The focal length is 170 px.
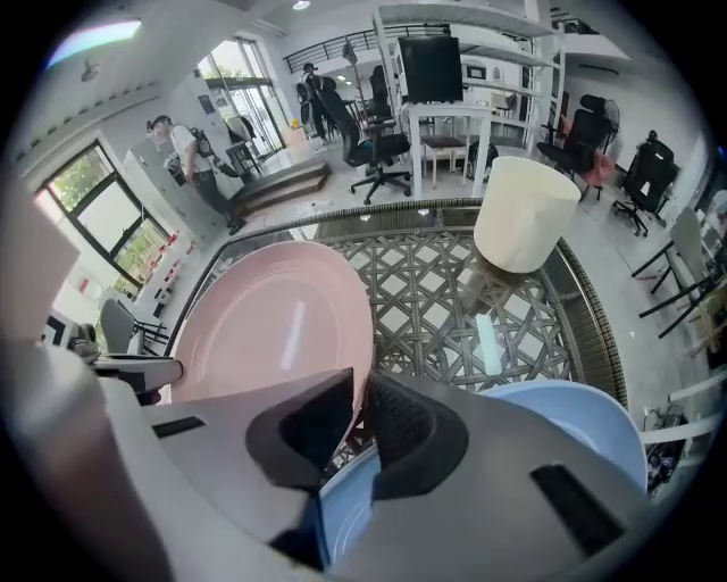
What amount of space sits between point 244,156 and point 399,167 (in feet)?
11.07

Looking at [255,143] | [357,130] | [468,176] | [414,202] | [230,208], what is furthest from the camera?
[255,143]

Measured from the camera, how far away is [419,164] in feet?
3.42

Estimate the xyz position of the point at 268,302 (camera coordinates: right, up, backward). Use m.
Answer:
(-0.095, -0.015, -0.158)

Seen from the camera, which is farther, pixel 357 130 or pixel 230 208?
pixel 230 208

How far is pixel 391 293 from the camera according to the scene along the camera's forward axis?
7.11 inches

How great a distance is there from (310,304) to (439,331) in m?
0.12

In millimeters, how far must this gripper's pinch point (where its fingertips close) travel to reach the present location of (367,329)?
28

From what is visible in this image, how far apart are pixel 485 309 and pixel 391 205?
197 mm

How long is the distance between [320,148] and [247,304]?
3.44 meters

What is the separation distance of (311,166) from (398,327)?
2.78 metres

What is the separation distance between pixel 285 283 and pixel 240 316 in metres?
0.07

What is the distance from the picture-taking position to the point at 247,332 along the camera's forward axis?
15.1 cm

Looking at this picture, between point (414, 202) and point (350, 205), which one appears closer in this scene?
point (414, 202)

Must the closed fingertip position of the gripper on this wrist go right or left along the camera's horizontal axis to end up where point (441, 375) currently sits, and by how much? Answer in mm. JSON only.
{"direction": "right", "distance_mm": 71}

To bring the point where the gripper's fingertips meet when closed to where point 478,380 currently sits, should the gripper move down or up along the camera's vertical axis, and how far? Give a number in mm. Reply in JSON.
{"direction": "down", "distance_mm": 24}

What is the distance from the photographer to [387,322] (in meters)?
0.16

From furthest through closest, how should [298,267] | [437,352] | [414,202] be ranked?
1. [414,202]
2. [298,267]
3. [437,352]

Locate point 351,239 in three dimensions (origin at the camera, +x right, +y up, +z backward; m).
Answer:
(-0.018, 0.069, -0.241)

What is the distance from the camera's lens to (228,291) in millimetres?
162

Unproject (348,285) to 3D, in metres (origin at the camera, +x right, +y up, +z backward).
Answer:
(-0.012, 0.001, -0.132)

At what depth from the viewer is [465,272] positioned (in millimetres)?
173

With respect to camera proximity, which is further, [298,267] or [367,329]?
[298,267]

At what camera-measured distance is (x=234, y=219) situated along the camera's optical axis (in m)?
1.86

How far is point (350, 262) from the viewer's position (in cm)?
21.8

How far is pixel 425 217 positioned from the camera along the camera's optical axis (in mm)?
228

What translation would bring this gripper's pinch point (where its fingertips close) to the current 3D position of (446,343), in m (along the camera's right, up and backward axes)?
(0.081, 0.003, -0.034)
